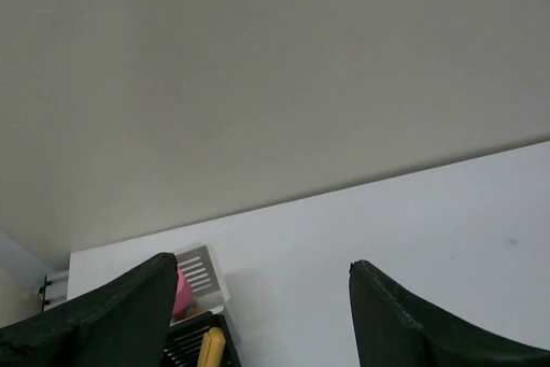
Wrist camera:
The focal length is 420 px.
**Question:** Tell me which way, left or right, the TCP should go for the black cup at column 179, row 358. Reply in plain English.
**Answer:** In this image, the black cup at column 179, row 358 sits on the gripper's left.

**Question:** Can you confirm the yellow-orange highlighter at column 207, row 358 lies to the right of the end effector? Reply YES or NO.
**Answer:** NO

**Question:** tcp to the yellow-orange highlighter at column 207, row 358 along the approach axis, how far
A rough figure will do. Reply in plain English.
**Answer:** The fingertips would draw even with the yellow-orange highlighter at column 207, row 358 after a forward move of 7 cm.

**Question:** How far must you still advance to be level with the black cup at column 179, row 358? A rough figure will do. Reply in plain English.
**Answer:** Along the tool axis, the black cup at column 179, row 358 sits beyond the tool tip by 8 cm.

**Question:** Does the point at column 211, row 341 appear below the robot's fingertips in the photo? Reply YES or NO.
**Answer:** YES.

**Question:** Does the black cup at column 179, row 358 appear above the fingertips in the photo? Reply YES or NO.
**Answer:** NO.

